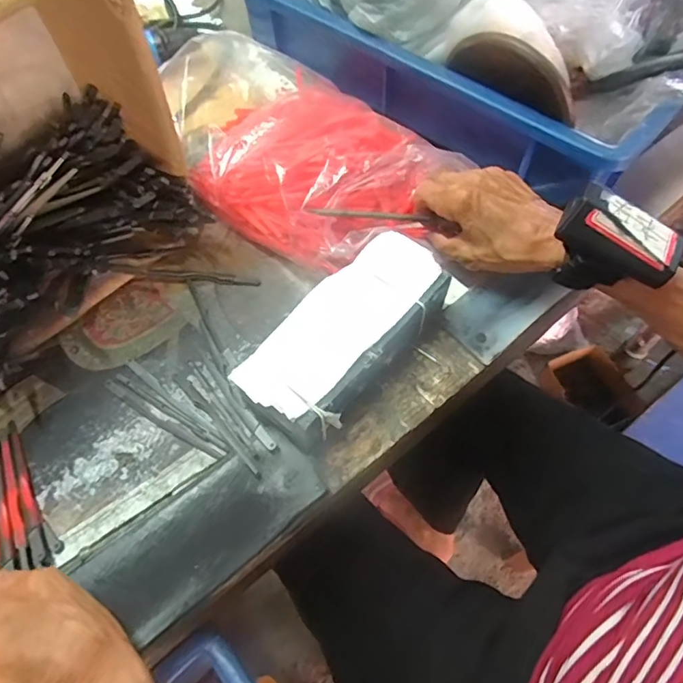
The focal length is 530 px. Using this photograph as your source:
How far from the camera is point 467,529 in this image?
939mm

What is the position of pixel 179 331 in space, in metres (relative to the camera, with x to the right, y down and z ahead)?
(-0.120, -0.008, 0.391)

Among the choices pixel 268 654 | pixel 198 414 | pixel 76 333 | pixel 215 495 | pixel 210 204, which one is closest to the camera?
pixel 215 495

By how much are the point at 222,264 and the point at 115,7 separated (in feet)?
0.615

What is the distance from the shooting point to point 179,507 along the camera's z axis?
311mm

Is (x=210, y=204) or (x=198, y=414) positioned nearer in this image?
(x=198, y=414)

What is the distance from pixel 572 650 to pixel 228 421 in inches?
10.14

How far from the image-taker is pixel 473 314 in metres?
0.391

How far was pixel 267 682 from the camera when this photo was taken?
31.31 inches

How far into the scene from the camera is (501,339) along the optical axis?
0.381 meters

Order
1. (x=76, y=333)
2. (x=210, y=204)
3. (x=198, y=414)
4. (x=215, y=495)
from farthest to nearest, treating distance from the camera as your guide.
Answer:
(x=210, y=204)
(x=76, y=333)
(x=198, y=414)
(x=215, y=495)

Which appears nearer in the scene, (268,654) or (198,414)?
(198,414)

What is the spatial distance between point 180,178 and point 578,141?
289 millimetres

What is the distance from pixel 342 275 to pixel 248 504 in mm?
160

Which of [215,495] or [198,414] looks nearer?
[215,495]

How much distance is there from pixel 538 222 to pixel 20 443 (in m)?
0.369

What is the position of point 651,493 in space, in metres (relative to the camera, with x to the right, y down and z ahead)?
(0.252, 0.123, 0.427)

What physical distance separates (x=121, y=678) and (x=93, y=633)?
0.075ft

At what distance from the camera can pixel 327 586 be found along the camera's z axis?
48.3 cm

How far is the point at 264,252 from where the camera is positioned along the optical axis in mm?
426

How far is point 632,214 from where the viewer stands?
0.296 m

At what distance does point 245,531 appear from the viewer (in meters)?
0.308

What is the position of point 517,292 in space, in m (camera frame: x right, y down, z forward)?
(0.132, -0.037, 0.395)
